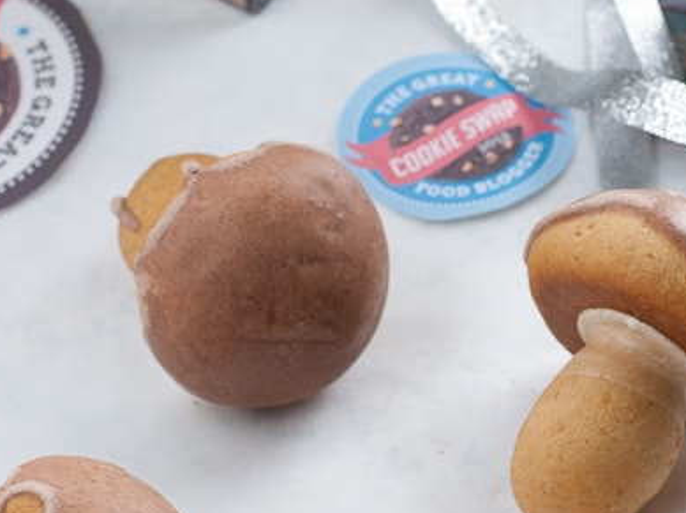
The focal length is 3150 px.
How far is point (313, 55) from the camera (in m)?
0.617
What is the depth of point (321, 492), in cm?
55.1
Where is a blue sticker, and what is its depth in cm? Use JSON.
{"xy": [452, 138], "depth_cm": 60.2}
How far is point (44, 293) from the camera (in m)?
0.580
